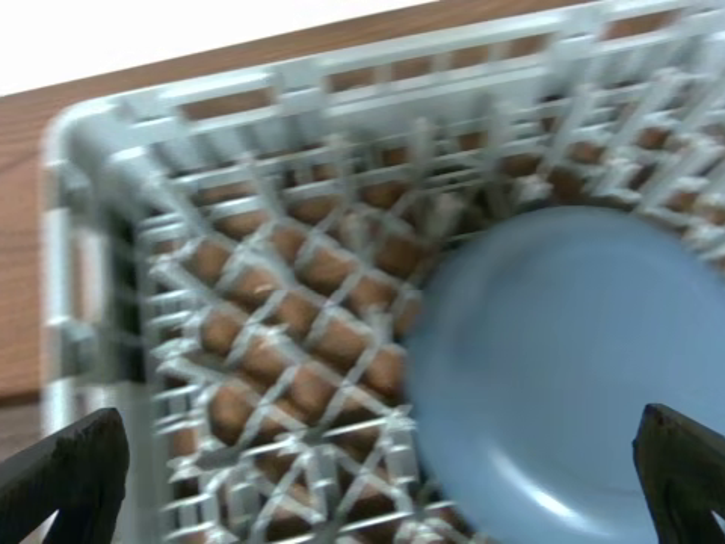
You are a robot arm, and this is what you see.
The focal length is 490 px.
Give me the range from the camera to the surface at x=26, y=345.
~355 millimetres

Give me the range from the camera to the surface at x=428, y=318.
~263 millimetres

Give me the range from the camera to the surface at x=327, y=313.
~336 millimetres

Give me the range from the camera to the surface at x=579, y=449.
~221 millimetres

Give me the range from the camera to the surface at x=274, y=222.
~355 millimetres

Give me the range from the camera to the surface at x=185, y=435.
~321 millimetres

